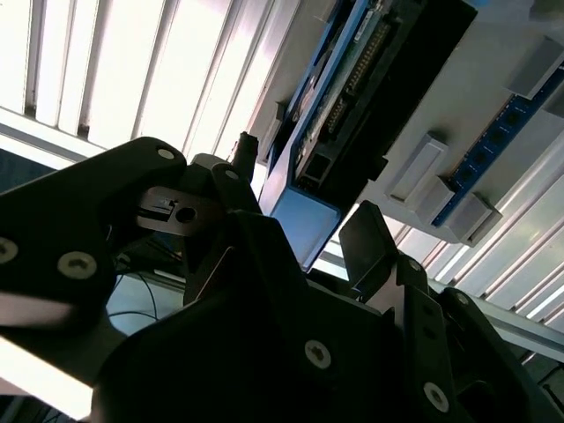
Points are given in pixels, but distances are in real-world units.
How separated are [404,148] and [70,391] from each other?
0.823 ft

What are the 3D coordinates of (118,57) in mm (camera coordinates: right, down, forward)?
(-113, -106, 241)

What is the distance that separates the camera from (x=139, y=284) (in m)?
1.26

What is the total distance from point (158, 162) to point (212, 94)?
0.17 meters

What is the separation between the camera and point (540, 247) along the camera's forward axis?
313mm

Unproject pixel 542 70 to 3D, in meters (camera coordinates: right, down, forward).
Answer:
(0.163, -0.087, 0.215)

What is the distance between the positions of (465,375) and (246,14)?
22.8 centimetres

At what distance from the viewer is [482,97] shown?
24.1cm

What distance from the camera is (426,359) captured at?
75 millimetres

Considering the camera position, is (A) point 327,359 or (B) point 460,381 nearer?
(A) point 327,359

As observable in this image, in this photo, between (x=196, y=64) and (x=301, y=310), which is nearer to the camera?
(x=301, y=310)

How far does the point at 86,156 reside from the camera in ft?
0.92

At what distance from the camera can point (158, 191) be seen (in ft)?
0.32

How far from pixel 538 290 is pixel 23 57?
1.584ft

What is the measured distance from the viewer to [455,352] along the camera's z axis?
0.10m

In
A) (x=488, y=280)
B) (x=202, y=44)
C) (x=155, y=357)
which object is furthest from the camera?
(x=488, y=280)

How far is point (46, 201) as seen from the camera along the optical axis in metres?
0.07

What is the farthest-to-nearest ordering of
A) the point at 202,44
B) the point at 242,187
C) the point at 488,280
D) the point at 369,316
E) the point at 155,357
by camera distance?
the point at 488,280 > the point at 202,44 > the point at 242,187 > the point at 369,316 > the point at 155,357

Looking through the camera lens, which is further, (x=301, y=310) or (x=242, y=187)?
(x=242, y=187)

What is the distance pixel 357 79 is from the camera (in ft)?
0.33

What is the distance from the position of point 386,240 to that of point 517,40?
0.19 m

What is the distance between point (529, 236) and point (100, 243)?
35.1 cm

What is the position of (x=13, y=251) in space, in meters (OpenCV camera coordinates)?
(-0.045, 0.007, 0.059)
